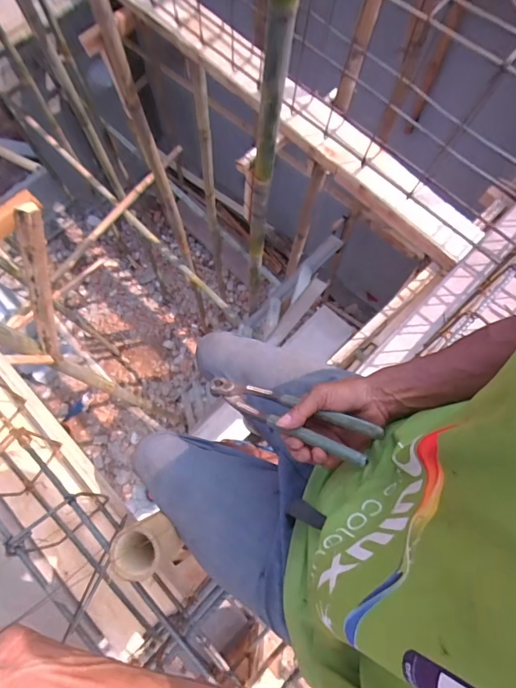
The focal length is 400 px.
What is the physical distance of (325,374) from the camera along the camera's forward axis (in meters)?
0.572

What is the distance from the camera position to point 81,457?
33.37 inches

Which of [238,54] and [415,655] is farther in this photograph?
[238,54]

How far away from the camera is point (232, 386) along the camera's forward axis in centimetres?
51.2

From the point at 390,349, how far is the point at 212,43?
1305 millimetres

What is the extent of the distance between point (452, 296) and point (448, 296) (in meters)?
0.015

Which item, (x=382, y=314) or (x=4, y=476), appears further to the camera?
(x=382, y=314)

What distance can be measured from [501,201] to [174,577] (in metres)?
1.427

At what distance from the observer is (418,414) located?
0.439 meters

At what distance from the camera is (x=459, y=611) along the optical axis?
19.6 centimetres

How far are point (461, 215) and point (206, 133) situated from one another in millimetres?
1668

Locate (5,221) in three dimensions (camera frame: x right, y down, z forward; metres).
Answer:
(-0.674, -0.327, 1.086)

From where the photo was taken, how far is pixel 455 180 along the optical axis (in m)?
1.452

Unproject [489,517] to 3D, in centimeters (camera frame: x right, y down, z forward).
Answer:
(12.6, 9.5, 21.8)

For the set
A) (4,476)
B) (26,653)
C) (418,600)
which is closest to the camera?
(418,600)

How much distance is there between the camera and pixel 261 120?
1.179 meters

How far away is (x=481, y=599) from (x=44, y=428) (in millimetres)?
873

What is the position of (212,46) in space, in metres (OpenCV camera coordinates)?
(-0.166, -1.084, 1.472)

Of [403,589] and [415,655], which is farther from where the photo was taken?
[403,589]

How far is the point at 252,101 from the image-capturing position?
57.84 inches

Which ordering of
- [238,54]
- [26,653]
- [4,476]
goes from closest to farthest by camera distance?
[26,653] < [4,476] < [238,54]

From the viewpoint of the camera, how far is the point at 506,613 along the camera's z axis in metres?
0.169

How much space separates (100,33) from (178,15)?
34.8 centimetres
